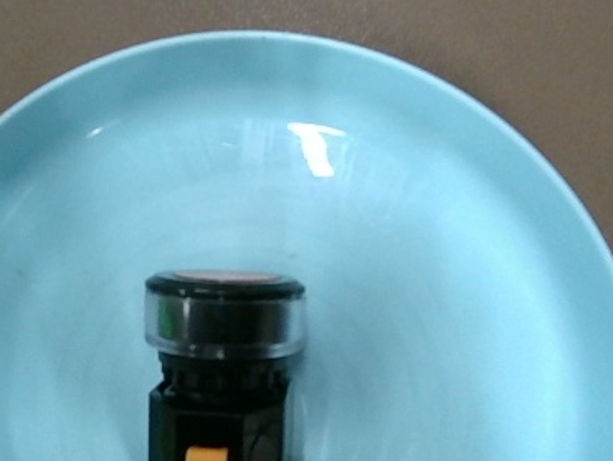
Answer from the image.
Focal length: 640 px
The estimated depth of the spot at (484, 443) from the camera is 0.161 metres.
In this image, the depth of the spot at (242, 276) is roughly 0.141 metres.
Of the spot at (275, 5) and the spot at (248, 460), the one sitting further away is the spot at (275, 5).
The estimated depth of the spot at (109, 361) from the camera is 0.161 metres.
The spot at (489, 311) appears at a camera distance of 0.160 metres.
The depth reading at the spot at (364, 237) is 0.160 metres.
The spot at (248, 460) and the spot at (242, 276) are 0.039 metres apart.
